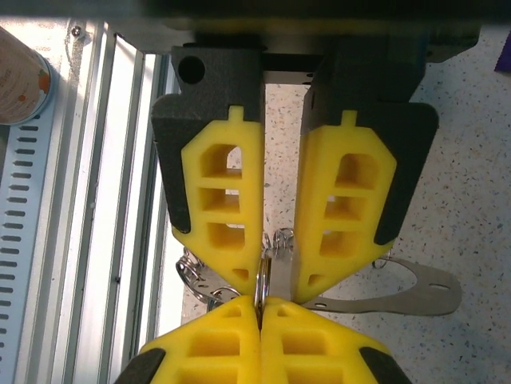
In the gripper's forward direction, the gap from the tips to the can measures twenty centimetres.
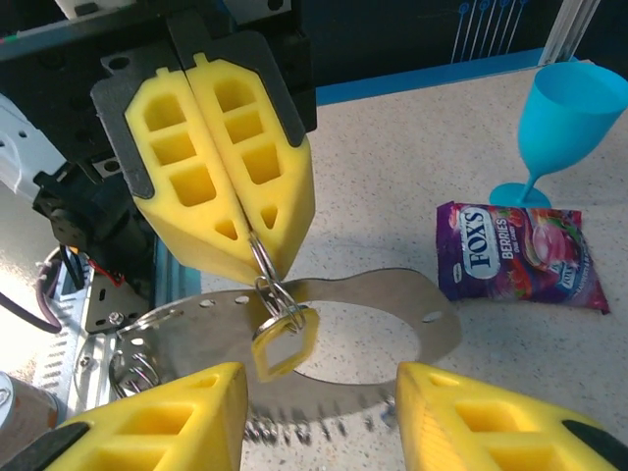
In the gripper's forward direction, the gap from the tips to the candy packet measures twenty-nine centimetres.
